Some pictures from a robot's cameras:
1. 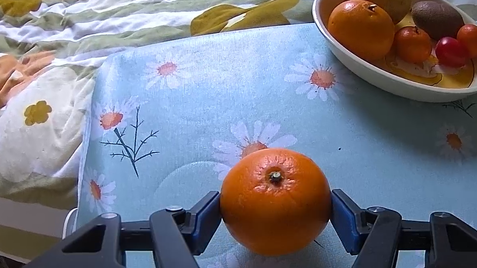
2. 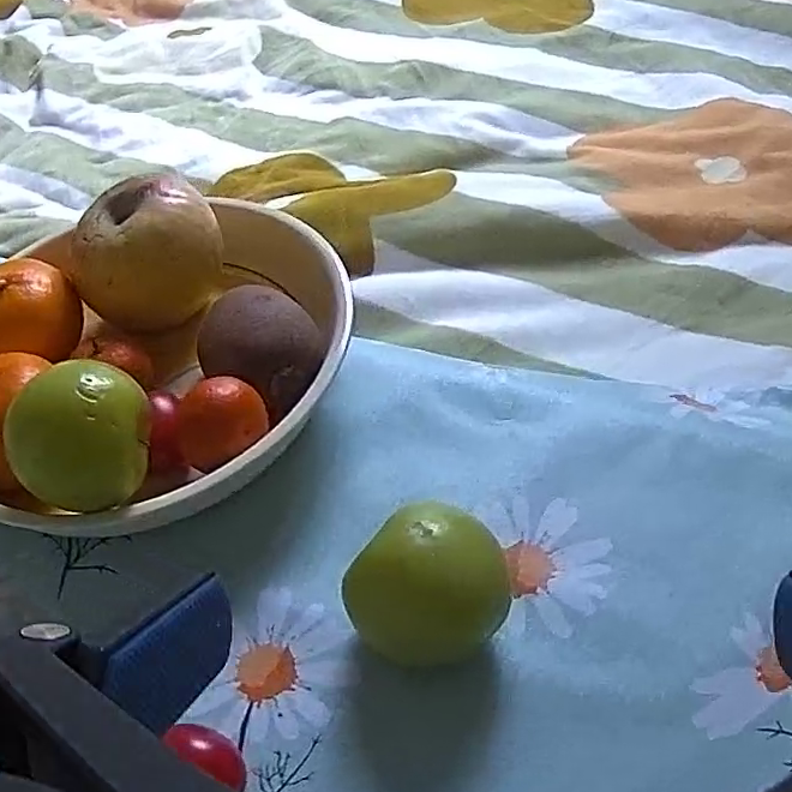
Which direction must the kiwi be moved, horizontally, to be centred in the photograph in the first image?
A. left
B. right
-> A
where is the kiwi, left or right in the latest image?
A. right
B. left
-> B
